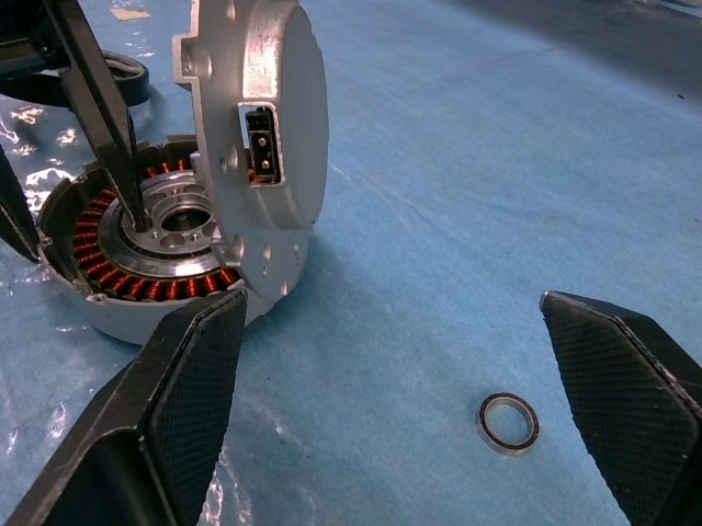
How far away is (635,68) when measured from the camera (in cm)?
35.2

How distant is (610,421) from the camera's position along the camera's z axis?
0.252 ft

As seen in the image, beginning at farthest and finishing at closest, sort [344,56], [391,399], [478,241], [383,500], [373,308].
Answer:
[344,56] > [478,241] > [373,308] > [391,399] > [383,500]

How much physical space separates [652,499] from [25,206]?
17.7cm

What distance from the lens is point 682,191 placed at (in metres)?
0.239

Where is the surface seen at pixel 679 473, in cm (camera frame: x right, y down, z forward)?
(4.7, 2.9, 6.1)

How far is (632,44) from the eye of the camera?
388mm

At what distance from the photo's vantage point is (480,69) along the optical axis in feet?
1.090

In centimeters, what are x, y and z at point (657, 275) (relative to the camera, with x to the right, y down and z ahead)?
(14.0, 0.4, 19.3)

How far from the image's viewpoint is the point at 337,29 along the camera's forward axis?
369 mm

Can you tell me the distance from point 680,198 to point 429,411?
0.198 m

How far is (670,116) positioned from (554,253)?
0.632ft

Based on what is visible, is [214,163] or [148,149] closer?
[214,163]

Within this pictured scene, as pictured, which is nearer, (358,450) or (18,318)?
(358,450)

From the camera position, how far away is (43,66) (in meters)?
0.148

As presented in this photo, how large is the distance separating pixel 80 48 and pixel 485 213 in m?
0.178

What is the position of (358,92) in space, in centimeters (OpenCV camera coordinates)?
(0.9, -11.7, 29.2)

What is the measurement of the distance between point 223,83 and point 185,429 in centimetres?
7.4

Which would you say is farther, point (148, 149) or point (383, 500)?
point (148, 149)

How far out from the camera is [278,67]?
108 mm

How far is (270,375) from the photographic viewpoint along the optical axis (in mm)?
148

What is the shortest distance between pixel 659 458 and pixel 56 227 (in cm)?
17.8

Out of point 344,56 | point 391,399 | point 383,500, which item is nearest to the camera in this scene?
point 383,500
